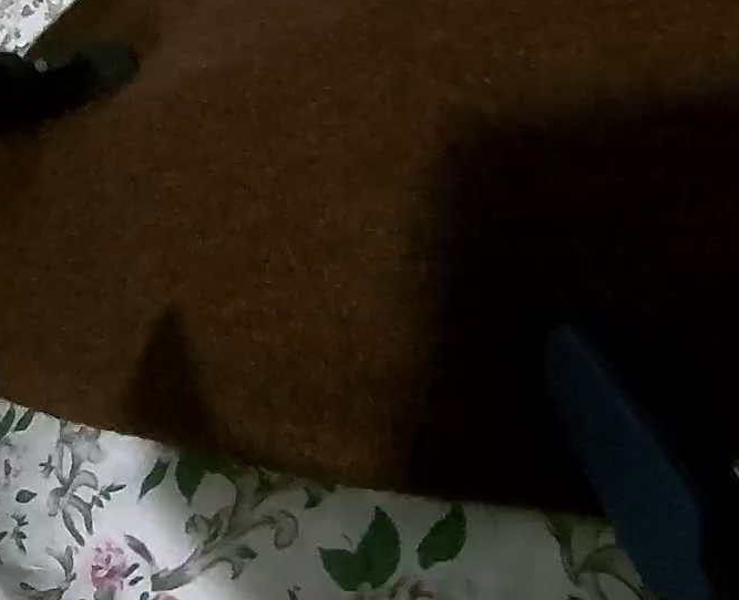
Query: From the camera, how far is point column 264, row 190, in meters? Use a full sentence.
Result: The distance between the lens and point column 264, row 190 is 0.168 m.
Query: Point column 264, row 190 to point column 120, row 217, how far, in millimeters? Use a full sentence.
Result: The straight-line distance between point column 264, row 190 and point column 120, row 217 is 57 mm.
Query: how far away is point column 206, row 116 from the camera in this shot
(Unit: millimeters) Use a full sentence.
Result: Point column 206, row 116 sits 193 mm from the camera.
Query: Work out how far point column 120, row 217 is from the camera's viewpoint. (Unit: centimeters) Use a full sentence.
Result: The camera sees point column 120, row 217 at a depth of 19.7 cm.
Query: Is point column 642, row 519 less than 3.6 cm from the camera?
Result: nope
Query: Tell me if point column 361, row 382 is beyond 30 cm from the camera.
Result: nope
